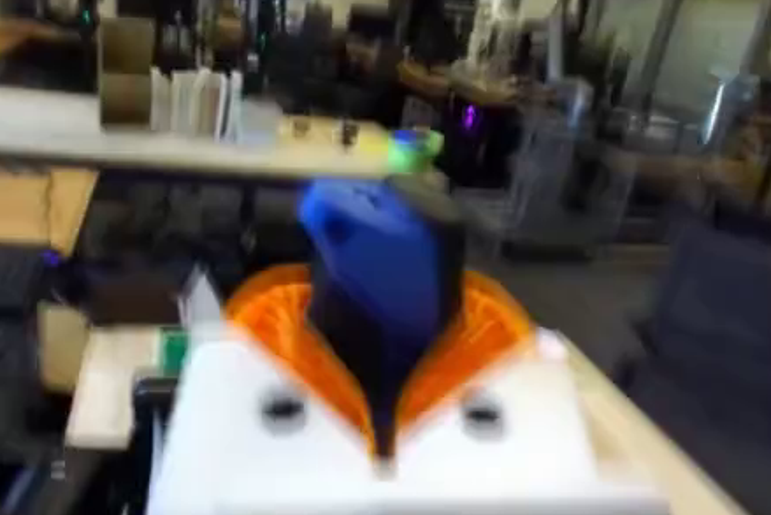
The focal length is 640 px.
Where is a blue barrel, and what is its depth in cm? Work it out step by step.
Position in the image: (374, 273)
Edge pixels: (313, 322), (450, 322)
Size in the image = 450 - 313 = 137 px
Real size ≈ 3.6 cm
Distance = focal length × real size / size in the image = 640 × 3.6 / 137 = 16.8 cm
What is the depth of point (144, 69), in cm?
202.9
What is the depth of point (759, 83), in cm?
406.8
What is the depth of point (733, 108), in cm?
391.6
